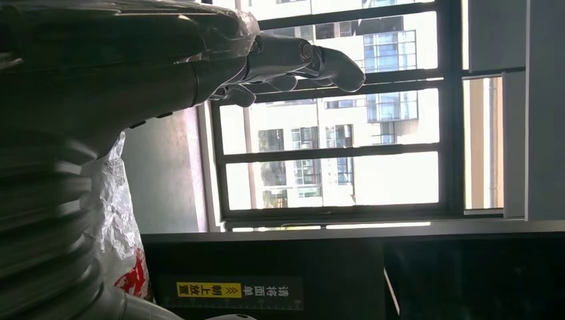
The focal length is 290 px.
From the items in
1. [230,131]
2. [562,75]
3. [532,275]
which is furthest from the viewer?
[230,131]

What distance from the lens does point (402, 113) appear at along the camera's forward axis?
2.68 m

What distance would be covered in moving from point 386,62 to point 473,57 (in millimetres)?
690

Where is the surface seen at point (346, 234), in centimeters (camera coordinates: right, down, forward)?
(8.4, 9.5, 37.6)

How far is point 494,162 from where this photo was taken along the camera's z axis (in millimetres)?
2528

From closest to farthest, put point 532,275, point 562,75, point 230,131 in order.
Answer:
1. point 532,275
2. point 562,75
3. point 230,131

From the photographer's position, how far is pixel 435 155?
2.65 metres

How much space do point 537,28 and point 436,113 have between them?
88.7 centimetres

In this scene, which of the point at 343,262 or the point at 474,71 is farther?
the point at 474,71

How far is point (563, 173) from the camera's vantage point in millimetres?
2140

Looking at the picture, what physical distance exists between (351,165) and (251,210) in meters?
1.13

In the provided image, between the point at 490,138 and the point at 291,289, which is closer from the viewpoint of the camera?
the point at 291,289

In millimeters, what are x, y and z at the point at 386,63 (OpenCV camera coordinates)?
(963, -914, 2659)

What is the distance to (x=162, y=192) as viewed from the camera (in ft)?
2.21

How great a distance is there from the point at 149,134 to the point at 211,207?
235.8 centimetres

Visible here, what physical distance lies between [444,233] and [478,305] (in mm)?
97

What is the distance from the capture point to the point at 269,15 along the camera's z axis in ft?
9.07

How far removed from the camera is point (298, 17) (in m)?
2.73

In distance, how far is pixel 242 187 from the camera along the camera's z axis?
120.67 inches

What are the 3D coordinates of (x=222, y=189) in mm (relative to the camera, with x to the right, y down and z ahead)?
(-634, 289, 3055)

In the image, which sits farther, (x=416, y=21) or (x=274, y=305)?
(x=416, y=21)

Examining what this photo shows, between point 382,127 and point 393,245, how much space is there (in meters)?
2.54

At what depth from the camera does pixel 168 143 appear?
0.71 metres
